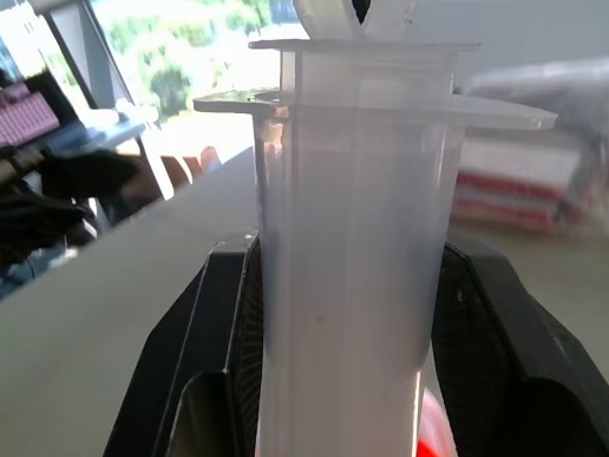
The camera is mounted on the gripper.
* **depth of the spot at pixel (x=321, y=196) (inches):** 3.1
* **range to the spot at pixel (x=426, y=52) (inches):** 2.9
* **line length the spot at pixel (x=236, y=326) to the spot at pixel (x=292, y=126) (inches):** 1.3
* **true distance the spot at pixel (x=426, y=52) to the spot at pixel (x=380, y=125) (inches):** 0.5
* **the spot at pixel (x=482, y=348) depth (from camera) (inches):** 2.7
